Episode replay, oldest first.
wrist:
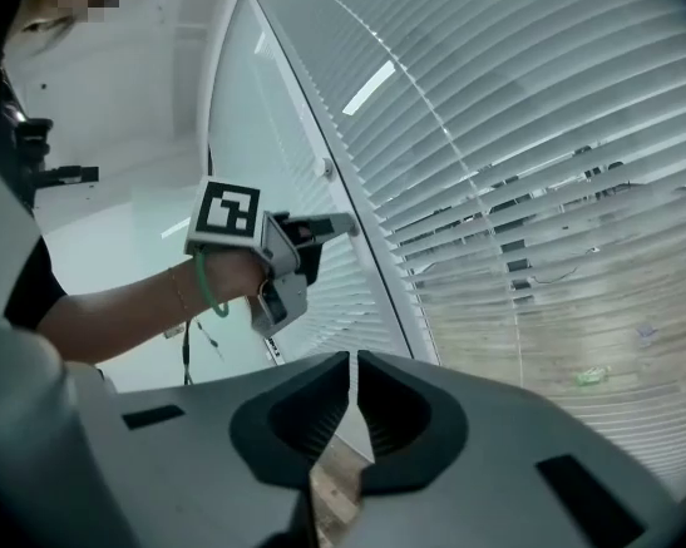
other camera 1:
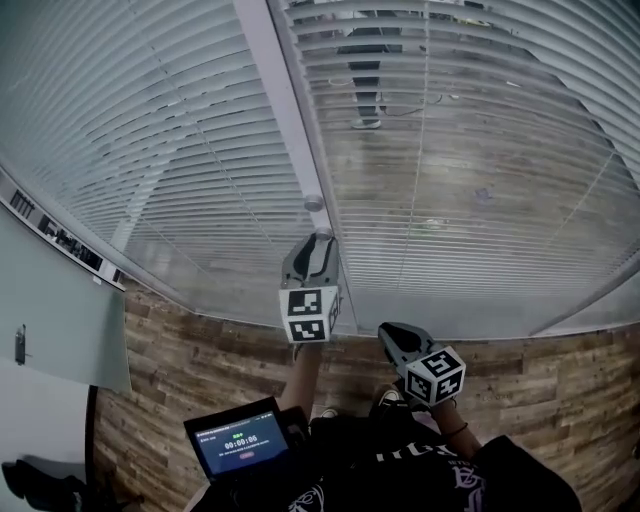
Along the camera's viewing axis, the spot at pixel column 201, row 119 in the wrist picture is 41.9 inches out.
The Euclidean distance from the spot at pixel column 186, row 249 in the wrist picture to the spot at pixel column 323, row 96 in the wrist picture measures 13.4 inches.
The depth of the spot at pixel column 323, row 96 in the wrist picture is 10.4 inches.
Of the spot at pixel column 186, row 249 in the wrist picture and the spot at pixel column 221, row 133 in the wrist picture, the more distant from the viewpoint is the spot at pixel column 221, row 133 in the wrist picture.
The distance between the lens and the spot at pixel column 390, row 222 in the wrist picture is 10.6 inches.
